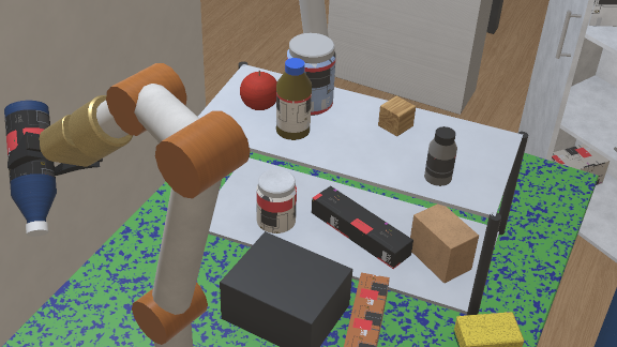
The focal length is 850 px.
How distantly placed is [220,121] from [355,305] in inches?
20.87

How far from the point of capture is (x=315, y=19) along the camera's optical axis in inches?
65.33

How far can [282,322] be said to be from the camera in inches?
50.53

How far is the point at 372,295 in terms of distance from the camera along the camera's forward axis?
4.448 ft

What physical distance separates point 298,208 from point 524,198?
0.430 m

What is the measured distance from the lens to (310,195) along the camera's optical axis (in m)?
1.586

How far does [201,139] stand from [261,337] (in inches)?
21.06

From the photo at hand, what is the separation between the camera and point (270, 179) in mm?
1465

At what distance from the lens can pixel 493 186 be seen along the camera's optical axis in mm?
1294

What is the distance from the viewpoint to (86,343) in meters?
1.316

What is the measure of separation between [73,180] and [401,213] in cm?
64.0

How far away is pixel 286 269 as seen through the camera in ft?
4.368

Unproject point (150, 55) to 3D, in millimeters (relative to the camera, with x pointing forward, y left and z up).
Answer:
(1779, 329, 246)

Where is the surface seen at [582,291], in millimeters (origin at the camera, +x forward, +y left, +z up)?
(2528, -811, -351)

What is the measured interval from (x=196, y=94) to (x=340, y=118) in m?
0.685

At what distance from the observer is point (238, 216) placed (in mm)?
1535

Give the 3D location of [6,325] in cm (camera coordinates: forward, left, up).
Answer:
(162.3, 56.9, -28.6)
